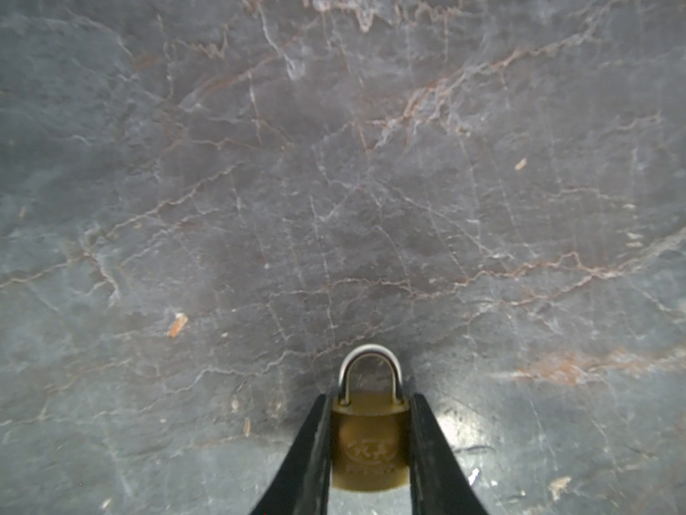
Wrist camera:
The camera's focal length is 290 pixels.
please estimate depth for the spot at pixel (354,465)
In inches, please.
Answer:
3.3 inches.
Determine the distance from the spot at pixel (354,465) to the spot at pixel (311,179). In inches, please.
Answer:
3.1 inches.
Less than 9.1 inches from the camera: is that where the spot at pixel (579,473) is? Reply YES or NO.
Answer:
YES.
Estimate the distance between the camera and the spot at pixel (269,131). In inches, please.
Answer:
3.6 inches.
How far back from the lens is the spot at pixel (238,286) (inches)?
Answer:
3.8 inches.
